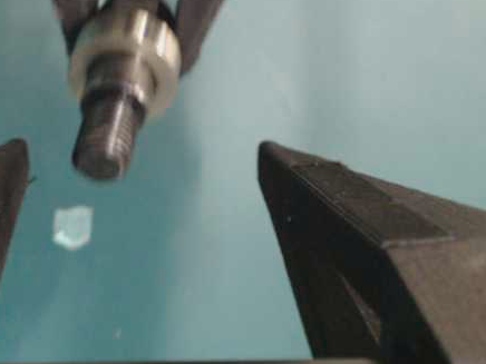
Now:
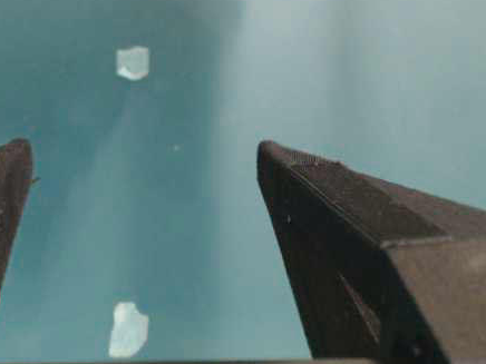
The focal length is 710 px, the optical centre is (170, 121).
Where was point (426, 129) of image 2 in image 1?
hidden
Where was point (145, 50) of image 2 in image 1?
[87, 210]
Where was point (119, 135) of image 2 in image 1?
[49, 320]
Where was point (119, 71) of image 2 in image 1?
[54, 237]
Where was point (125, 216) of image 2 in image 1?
out of view
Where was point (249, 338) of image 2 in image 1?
out of view
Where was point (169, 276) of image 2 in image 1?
out of view
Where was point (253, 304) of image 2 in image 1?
out of view
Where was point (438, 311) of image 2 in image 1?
on the gripper
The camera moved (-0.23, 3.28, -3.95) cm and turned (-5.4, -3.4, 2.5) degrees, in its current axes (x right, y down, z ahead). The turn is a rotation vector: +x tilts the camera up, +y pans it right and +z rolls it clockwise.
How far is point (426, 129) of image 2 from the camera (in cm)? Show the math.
Match in image 1: hidden, so can't triangulate
Depth ≈ 25.3 cm
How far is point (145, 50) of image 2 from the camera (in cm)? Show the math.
Match in image 1: (87, 210)
Lens distortion: small
Corrected for the turn = (87, 210) rotated by (5.4, 3.4, -2.5) degrees = (132, 145)
Parallax in y = 145 - 50 = 95 px
Pixels from centre = 145 - 121 = 24 px
Depth = (focal length · move down - pixels from centre · move ahead) / parallax = (710 · 3.28 - 24 · (-3.95)) / 95 = (2328.8 - (-94.8)) / 95 = 2423.6 / 95 = 25.5 cm
